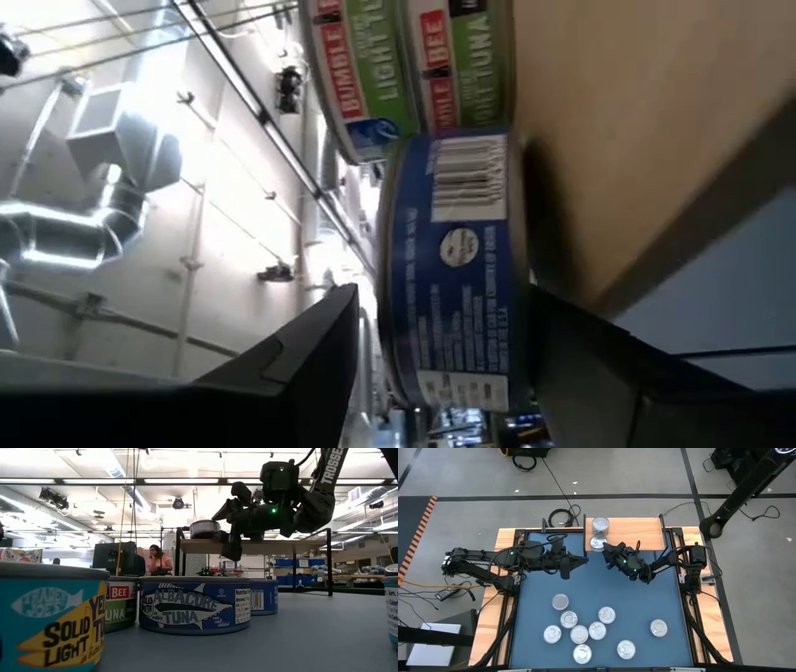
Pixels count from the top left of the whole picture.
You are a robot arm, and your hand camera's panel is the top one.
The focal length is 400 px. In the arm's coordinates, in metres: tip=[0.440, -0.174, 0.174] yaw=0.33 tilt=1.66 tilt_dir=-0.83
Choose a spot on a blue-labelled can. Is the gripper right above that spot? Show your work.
Blue-labelled can: at (454, 274)
Where the gripper would land: (561, 279)
Error right in the picture ≈ -0.015 m
Error up in the picture ≈ 0.006 m
Picture right, in the arm's axes = (cos(yaw), sin(yaw)) = (cos(0.33), sin(0.33)) = (0.946, 0.324)
Picture up, in the arm's axes = (-sin(yaw), cos(yaw)) = (-0.324, 0.946)
Move = error right × picture right + error up × picture up = -0.015 × (0.946, 0.324) + 0.006 × (-0.324, 0.946) = (-0.016, 0.001) m
Goal = tip + move = (0.440, -0.174) + (-0.016, 0.001) = (0.424, -0.173) m
Length of the move = √((-0.016)² + 0.001²) = 0.016 m
Lined up (within 0.02 m)? 0.016 < 0.02, so yes
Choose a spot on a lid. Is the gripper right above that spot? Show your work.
Lid: at (387, 310)
Where the gripper would land: (561, 279)
Error right in the picture ≈ -0.008 m
Error up in the picture ≈ 0.009 m, after correcting for the viewing angle (in raw pixels, the point is below the landing spot)
Picture right, in the arm's axes = (cos(yaw), sin(yaw)) = (cos(0.33), sin(0.33)) = (0.946, 0.324)
Picture up, in the arm's axes = (-sin(yaw), cos(yaw)) = (-0.324, 0.946)
Move = error right × picture right + error up × picture up = -0.008 × (0.946, 0.324) + 0.009 × (-0.324, 0.946) = (-0.010, 0.006) m
Goal = tip + move = (0.440, -0.174) + (-0.010, 0.006) = (0.430, -0.168) m
Length of the move = √((-0.010)² + 0.006²) = 0.012 m
Lined up (within 0.02 m)? 0.012 < 0.02, so yes
